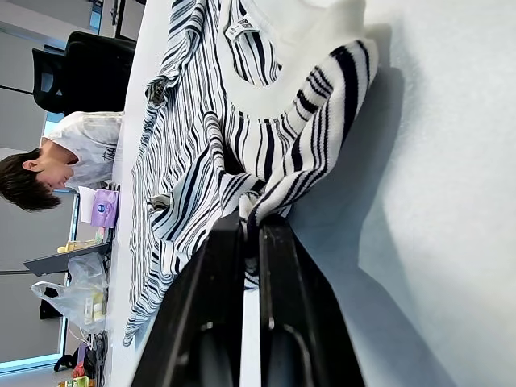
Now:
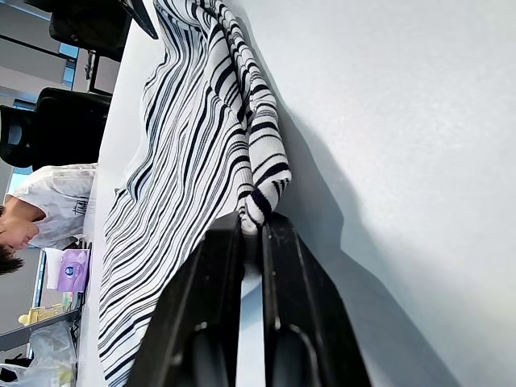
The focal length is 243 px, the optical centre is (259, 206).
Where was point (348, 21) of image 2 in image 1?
out of view
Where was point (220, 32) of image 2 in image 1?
out of view
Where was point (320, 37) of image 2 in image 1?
out of view
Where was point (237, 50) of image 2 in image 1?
out of view
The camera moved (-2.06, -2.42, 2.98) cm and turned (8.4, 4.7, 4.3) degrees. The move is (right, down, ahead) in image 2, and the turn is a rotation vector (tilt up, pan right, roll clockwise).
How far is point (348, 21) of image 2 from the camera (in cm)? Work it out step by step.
Same point in image 1: out of view, so can't triangulate
Depth ≈ 9.8 cm
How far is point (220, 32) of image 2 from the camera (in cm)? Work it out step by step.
Same point in image 1: out of view, so can't triangulate
Depth ≈ 15.7 cm
